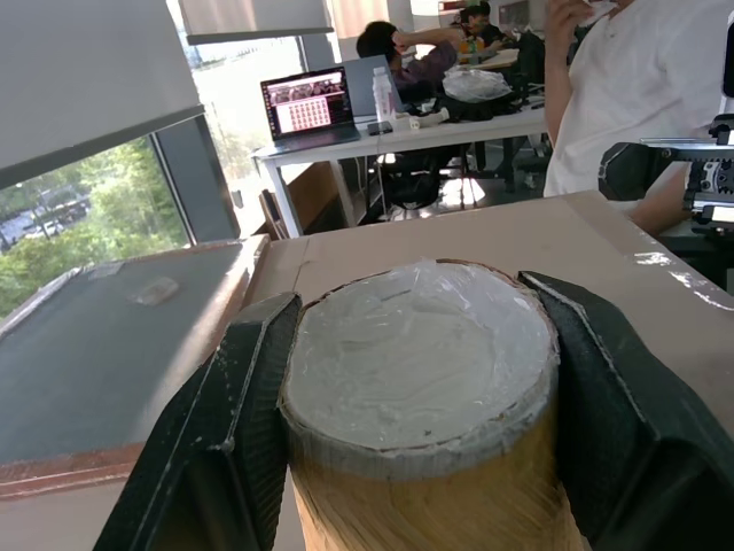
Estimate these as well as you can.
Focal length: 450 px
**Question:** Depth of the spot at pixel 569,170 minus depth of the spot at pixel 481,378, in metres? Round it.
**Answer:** The spot at pixel 569,170 sits 0.87 m further back.

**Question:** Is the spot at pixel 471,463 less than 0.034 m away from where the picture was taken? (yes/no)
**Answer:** no

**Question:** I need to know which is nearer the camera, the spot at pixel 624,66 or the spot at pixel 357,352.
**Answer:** The spot at pixel 357,352 is the nearer one.

